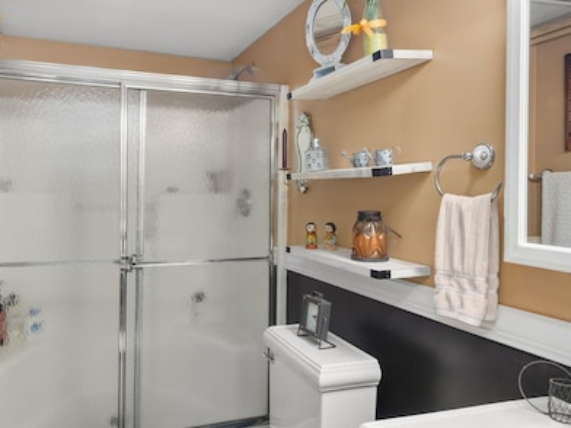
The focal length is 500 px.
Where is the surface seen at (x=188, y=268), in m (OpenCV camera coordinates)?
(-0.50, 0.28, 2.48)

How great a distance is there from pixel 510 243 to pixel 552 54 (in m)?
0.44

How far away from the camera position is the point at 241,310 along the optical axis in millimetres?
2620

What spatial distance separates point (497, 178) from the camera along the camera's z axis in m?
1.42

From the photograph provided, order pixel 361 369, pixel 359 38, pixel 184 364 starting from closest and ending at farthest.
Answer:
1. pixel 361 369
2. pixel 359 38
3. pixel 184 364

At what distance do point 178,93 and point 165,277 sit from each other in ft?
2.99

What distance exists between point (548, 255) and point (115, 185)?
181 cm

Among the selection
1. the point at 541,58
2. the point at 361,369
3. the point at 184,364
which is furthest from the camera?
the point at 184,364

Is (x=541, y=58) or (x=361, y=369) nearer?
(x=541, y=58)

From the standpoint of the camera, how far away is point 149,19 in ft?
8.75

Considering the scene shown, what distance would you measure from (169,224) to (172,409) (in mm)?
958

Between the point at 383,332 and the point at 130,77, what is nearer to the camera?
the point at 383,332

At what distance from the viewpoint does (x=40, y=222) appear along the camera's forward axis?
7.14 feet

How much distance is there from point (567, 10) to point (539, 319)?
714 mm

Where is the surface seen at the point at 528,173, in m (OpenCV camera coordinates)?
(0.57, -0.09, 1.28)

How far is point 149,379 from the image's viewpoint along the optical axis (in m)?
2.40

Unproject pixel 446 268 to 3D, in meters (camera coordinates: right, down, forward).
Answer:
(0.46, 0.16, 1.51)

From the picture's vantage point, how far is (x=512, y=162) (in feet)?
4.27

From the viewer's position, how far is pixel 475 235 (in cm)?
142

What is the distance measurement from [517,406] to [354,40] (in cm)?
145

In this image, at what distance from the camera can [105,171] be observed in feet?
7.54

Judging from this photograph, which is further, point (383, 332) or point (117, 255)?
point (117, 255)

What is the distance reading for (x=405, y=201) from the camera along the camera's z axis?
5.83 ft
